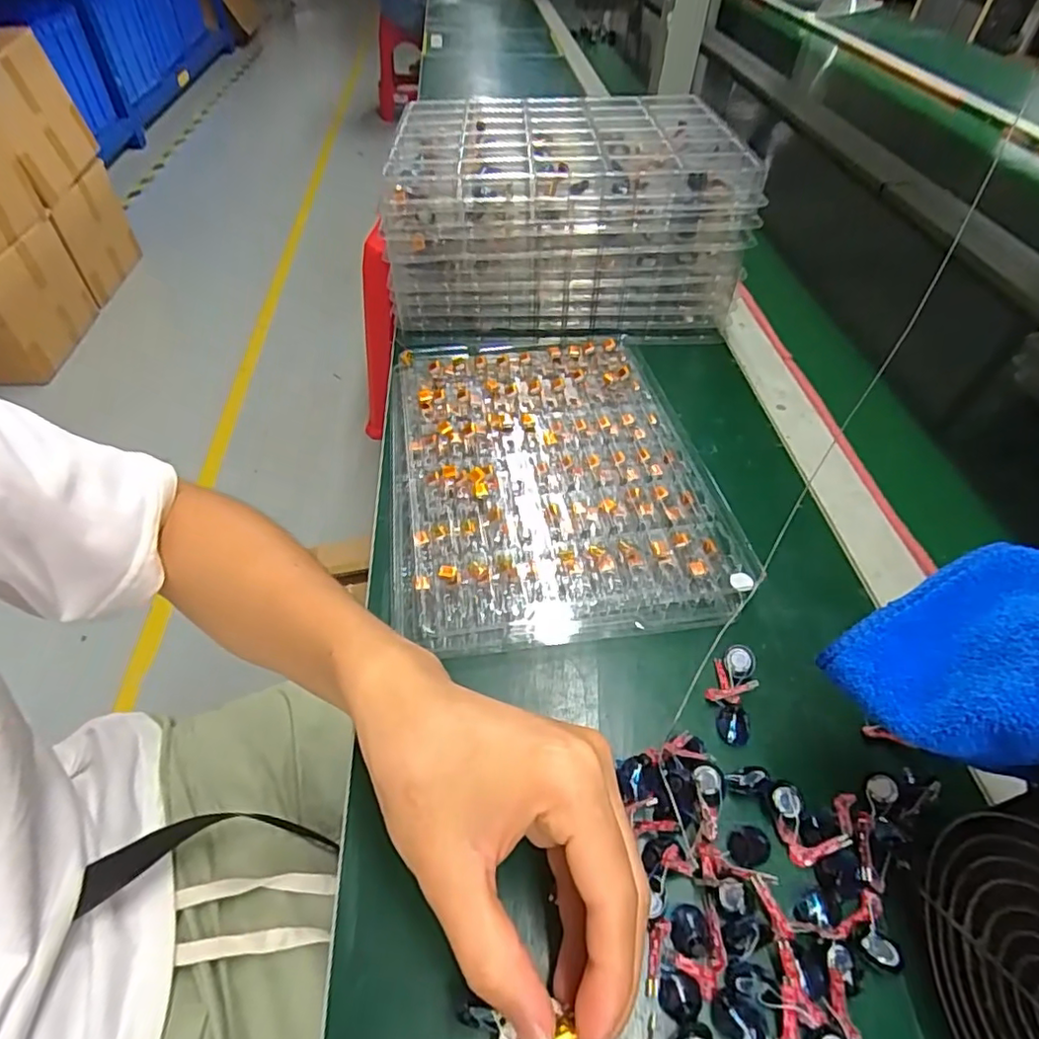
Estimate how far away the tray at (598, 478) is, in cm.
39.6
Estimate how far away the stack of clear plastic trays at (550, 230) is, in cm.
52.8
